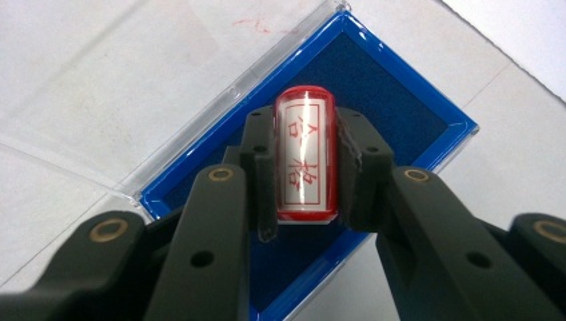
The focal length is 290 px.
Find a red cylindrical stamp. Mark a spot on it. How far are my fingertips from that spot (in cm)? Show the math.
Where the fingertips would meet: pixel (295, 148), depth ≈ 10.8 cm
Red cylindrical stamp: pixel (305, 110), depth ≈ 10.5 cm
Ahead = object depth - fingertip depth = 10.5 - 10.8 = -0.3 cm
Right of the fingertips ≈ 0.3 cm
Down from the fingertips ≈ -1.3 cm
Total distance = √(ahead² + right² + down²) = √((-0.3)² + 0.3² + (-1.3)²) = 1.4 cm
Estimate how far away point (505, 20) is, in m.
0.149
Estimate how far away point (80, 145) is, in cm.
15.3
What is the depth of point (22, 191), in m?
0.151
